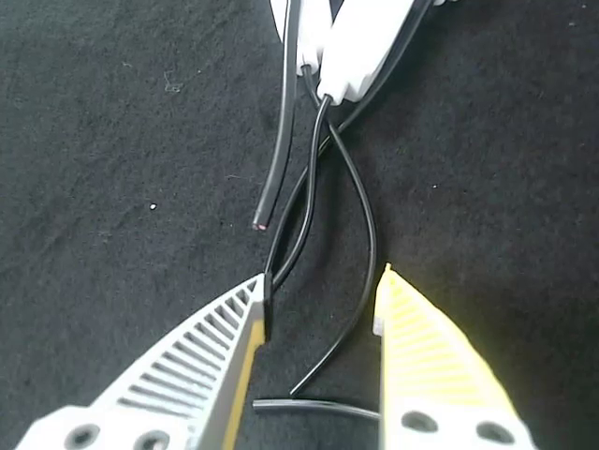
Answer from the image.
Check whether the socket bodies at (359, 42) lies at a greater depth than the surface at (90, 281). Nope.
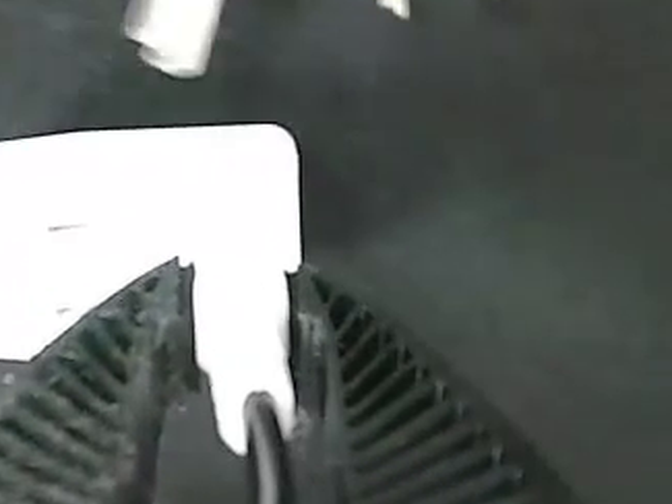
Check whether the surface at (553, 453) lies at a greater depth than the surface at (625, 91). Yep.
